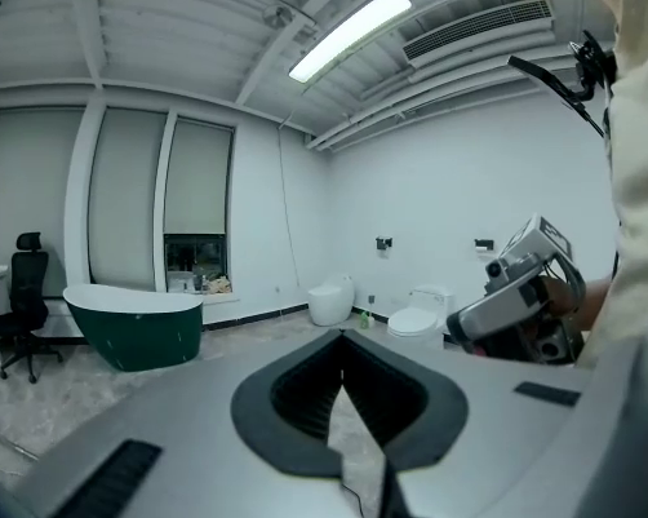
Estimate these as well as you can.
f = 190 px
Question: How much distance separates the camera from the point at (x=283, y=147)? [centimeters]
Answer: It's about 251 cm away.

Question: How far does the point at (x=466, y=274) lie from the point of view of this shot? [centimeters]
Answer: 163 cm, roughly.

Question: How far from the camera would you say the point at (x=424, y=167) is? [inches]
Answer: Roughly 72 in from the viewpoint.

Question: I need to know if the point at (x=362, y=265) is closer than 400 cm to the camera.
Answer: Yes.

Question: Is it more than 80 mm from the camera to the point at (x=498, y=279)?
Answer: Yes.

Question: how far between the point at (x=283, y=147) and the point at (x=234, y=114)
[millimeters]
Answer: I get 811 mm.

